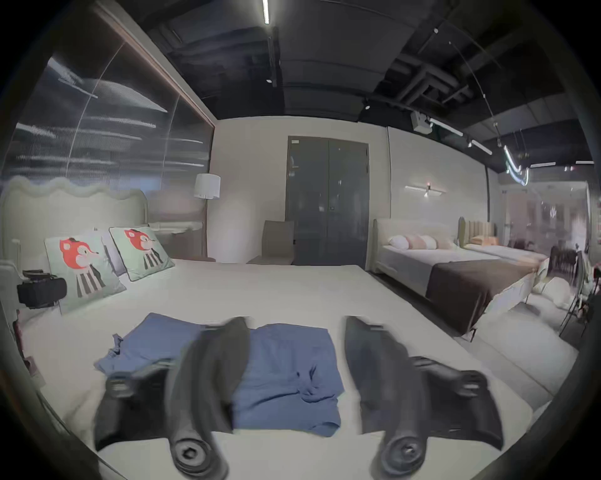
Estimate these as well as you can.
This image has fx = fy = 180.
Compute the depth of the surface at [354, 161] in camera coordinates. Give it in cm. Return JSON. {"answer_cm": 284.0}
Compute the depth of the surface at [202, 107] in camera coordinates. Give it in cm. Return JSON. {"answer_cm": 201.9}
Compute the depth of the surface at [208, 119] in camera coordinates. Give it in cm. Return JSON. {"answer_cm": 234.9}
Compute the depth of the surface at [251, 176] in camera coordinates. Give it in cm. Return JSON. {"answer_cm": 276.7}
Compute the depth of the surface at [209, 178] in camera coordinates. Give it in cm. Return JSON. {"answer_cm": 200.6}
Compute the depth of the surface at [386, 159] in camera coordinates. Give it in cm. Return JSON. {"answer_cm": 285.4}
